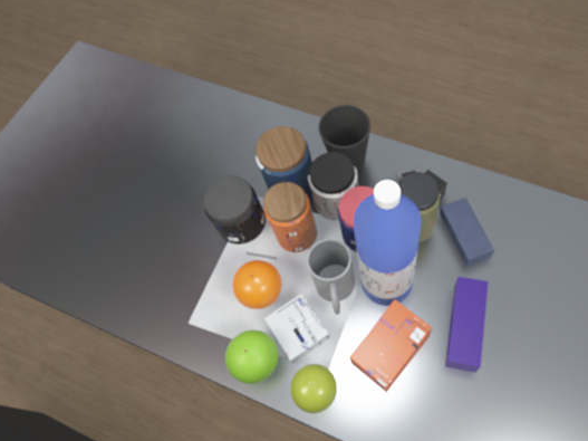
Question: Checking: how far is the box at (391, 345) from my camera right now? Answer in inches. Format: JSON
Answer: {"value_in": 30.4}

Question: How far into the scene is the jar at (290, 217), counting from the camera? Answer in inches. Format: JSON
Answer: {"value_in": 31.8}

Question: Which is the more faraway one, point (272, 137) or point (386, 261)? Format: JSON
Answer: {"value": "point (272, 137)"}

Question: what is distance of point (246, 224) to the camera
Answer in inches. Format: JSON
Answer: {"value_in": 35.0}

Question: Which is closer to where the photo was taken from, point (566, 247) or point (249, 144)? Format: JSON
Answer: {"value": "point (566, 247)"}

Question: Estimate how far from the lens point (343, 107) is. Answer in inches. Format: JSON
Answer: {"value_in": 36.2}

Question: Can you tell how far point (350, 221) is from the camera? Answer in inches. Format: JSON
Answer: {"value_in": 32.1}

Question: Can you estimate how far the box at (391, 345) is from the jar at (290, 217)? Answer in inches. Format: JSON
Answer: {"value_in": 9.7}

